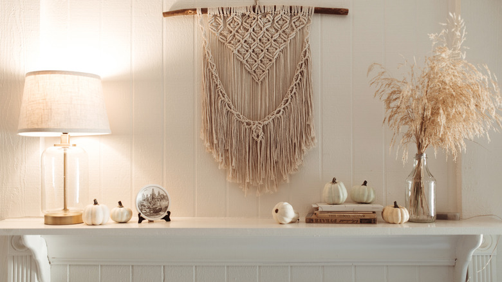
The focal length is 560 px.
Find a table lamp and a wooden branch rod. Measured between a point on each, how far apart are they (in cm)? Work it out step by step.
Table lamp: pixel (64, 120), depth ≈ 181.5 cm
Wooden branch rod: pixel (204, 11), depth ≈ 201.9 cm
Gap across the image ≈ 59.2 cm
Depth gap = 201.9 - 181.5 = 20.4 cm
Total distance = √(gap across the image² + depth gap²) = √(59.2² + 20.4²) = 62.6 cm
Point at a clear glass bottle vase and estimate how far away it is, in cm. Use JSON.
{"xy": [421, 192], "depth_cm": 185.2}
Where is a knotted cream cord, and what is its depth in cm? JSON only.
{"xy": [258, 92], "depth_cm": 201.7}
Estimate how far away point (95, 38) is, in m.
2.049
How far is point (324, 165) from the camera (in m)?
2.018
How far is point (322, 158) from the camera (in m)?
2.019
